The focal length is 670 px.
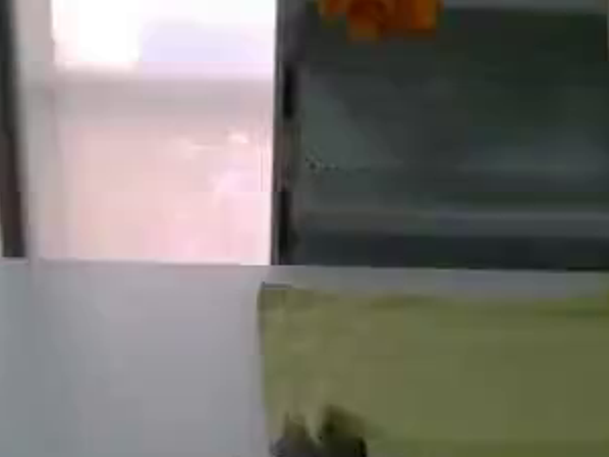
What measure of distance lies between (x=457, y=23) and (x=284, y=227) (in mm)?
666

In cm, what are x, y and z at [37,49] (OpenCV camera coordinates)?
(-65.2, -43.3, 164.6)

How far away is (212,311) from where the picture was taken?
0.472m

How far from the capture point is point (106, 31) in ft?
5.353

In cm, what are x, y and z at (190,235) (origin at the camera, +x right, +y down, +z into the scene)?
(-29.5, 2.0, 173.0)

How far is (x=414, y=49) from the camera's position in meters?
1.437

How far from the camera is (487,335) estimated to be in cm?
44.5

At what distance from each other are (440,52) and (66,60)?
891mm

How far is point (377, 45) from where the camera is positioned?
1434 millimetres

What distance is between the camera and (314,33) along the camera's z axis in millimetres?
1422

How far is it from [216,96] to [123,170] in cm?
30.4

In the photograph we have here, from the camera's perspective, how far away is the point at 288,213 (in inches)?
40.56

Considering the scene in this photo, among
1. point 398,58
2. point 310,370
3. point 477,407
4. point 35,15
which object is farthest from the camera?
point 35,15

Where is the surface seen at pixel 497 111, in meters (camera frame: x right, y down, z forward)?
(0.411, -0.247, 1.476)

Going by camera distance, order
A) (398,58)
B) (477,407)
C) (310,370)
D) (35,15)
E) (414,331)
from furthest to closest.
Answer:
(35,15) → (398,58) → (414,331) → (310,370) → (477,407)

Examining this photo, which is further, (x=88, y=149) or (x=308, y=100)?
(x=88, y=149)

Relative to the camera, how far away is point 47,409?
32.5 centimetres

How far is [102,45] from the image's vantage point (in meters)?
1.639

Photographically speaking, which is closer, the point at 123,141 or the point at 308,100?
the point at 308,100

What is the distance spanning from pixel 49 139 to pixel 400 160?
2.878ft

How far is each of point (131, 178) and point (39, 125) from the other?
0.863ft

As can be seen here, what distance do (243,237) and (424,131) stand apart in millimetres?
533

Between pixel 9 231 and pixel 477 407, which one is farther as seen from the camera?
pixel 9 231
